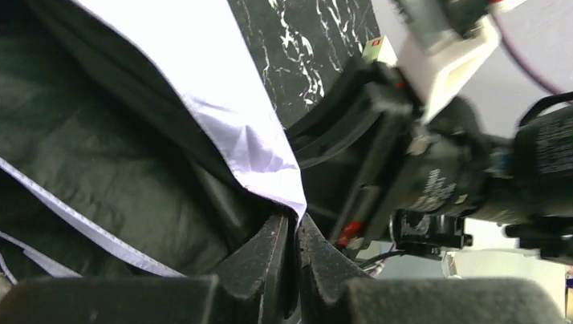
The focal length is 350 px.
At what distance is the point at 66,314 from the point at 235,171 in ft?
0.346

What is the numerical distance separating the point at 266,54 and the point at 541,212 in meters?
0.290

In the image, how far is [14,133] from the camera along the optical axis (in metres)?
0.177

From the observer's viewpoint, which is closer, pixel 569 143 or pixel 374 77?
pixel 569 143

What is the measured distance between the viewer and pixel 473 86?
1.927 feet

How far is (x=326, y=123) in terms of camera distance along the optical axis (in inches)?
7.76

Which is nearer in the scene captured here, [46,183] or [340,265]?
[340,265]

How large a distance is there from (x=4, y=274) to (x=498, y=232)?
1.429 feet

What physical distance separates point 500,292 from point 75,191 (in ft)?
0.684

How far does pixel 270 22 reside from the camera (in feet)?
1.266

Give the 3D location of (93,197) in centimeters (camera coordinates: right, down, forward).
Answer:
(-10.8, 2.0, 19.5)

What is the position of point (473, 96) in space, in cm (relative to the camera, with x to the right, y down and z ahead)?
(32.6, -11.4, 59.6)

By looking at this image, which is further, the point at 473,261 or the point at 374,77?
the point at 473,261

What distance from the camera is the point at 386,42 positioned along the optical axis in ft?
1.744

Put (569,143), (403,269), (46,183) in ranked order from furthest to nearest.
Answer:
(403,269) > (46,183) > (569,143)

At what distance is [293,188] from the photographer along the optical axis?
135 mm

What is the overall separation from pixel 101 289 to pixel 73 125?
0.194 m

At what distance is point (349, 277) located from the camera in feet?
0.257

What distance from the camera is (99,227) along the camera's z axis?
0.195 meters

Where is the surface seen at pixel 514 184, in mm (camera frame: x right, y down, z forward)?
(124, 12, 183)

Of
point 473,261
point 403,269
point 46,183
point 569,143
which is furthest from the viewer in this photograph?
point 473,261

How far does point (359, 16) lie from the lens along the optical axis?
0.544m

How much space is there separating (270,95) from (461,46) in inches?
9.71
